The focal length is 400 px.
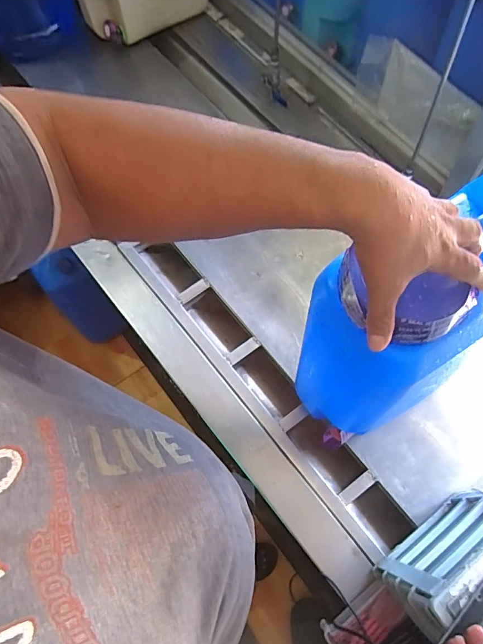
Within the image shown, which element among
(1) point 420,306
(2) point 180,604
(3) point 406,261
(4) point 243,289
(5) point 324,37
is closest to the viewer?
(2) point 180,604

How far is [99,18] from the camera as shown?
52.11 inches

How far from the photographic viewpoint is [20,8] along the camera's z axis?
1.417 m

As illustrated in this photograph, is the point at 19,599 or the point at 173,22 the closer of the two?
the point at 19,599

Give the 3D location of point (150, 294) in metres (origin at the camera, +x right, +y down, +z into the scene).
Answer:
(-0.191, -0.043, 0.915)

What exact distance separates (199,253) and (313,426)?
18.35 inches

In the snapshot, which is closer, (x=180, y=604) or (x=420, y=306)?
(x=180, y=604)

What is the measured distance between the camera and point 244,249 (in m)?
0.977

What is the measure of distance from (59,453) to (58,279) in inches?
45.61

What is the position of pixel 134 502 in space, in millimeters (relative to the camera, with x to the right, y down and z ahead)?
(-79, 137, 285)

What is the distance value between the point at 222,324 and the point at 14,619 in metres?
0.764

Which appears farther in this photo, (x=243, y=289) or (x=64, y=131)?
(x=243, y=289)

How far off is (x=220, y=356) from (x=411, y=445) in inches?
16.61

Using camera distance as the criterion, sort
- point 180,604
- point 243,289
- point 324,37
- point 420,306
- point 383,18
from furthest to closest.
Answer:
point 324,37 → point 383,18 → point 243,289 → point 420,306 → point 180,604

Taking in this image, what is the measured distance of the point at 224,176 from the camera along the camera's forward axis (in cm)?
28.8

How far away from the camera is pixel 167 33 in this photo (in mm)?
1411

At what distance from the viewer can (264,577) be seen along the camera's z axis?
1158 mm

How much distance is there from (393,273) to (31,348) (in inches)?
10.96

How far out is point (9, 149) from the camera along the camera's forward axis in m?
0.257

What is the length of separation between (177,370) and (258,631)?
92.6cm

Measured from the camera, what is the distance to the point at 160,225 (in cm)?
31.7

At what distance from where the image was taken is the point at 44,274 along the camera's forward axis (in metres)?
1.295

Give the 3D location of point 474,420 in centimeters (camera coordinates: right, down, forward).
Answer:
(47.2, 20.3, 73.8)
